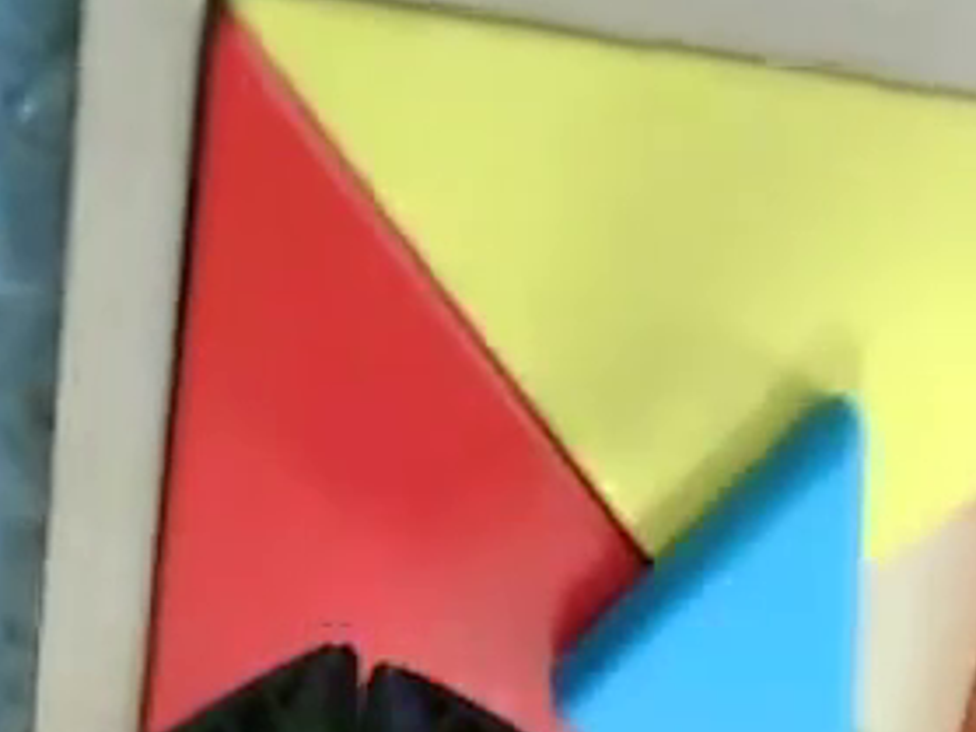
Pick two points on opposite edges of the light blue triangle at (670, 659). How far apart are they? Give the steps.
Actual size: about 2.5 cm
Edge pixels: (566, 654), (862, 670)
Apparent size = sqrt((862 - 566)^2 + (670 - 654)^2) = 296 px
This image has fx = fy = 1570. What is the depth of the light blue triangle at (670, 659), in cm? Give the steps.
Distance = focal length * actual size / apparent size = 1570 * 2.5 / 296 = 13.3 cm
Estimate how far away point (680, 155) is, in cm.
12.4
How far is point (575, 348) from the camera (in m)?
0.129
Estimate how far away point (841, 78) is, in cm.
12.2
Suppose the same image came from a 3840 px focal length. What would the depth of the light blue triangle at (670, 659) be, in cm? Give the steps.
Distance = focal length * actual size / apparent size = 3840 * 2.5 / 296 = 32.4 cm
